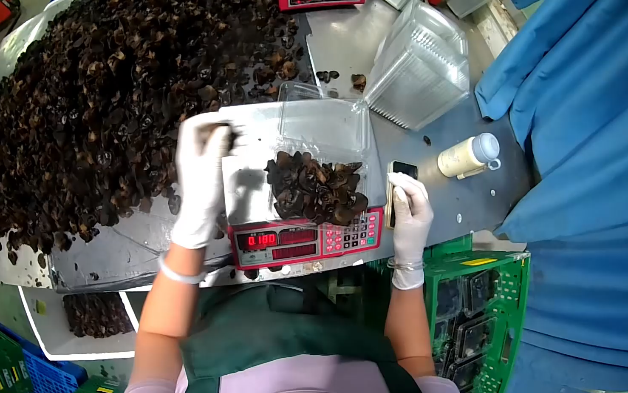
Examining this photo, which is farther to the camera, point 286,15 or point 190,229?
point 286,15

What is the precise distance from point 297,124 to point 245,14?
0.398 metres

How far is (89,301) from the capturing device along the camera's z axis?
724 millimetres

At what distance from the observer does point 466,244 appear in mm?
811

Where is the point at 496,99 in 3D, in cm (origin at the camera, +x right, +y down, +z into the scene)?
(67.6, -34.6, 74.0)

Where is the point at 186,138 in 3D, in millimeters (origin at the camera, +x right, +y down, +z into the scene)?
(-147, -67, 274)

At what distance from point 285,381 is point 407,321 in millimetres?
239

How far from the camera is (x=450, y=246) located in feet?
2.682

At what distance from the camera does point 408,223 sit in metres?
0.341

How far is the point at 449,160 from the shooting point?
610 millimetres

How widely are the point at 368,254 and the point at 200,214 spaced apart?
0.401 meters

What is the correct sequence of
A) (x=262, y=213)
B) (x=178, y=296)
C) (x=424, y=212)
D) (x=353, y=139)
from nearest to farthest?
(x=178, y=296)
(x=424, y=212)
(x=262, y=213)
(x=353, y=139)

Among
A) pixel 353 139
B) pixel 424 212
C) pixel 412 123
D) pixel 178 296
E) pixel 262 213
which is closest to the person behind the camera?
pixel 178 296

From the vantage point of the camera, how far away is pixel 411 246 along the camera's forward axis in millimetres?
350

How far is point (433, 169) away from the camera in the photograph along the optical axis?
0.658 meters

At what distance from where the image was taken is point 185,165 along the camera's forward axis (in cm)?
28.1

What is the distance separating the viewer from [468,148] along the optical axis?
0.540m

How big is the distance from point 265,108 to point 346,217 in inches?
9.62

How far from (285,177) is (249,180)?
0.267 ft

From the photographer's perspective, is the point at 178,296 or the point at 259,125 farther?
the point at 259,125

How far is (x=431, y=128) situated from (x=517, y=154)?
493mm

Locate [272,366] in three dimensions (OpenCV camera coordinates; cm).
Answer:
(-3.6, 15.7, 20.3)
